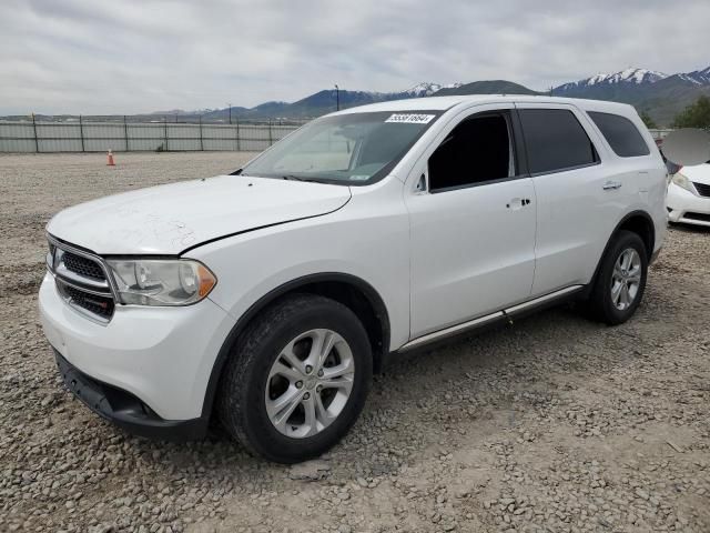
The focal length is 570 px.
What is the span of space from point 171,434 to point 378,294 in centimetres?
116

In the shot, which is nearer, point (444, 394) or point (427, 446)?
point (427, 446)

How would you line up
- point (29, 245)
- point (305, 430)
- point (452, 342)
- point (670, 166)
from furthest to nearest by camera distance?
1. point (670, 166)
2. point (29, 245)
3. point (452, 342)
4. point (305, 430)

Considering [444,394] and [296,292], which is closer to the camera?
[296,292]

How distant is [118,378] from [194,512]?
0.67m

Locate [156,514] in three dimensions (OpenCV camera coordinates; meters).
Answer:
(-0.84, 1.06, 2.41)

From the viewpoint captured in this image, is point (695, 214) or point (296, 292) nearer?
point (296, 292)

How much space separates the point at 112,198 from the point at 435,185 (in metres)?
1.87

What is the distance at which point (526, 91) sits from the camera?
4.83m

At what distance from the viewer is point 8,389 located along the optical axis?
3412 millimetres

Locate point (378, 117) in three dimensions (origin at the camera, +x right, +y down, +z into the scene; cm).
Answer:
(16, -97, 369)

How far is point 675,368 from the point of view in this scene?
12.8ft

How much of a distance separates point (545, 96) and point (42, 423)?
399cm

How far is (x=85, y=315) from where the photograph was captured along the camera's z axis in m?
2.55

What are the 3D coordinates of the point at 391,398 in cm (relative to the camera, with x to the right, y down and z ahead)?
(22, 80, 345)

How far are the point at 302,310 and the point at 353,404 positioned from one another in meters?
0.63

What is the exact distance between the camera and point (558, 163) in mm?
3977

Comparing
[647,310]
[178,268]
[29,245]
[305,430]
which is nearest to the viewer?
[178,268]

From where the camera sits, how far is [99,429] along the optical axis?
3.02 m

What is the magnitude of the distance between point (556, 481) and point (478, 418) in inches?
25.3

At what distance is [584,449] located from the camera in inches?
114

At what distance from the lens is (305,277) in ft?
8.46

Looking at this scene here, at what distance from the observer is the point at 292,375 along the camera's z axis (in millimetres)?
2619
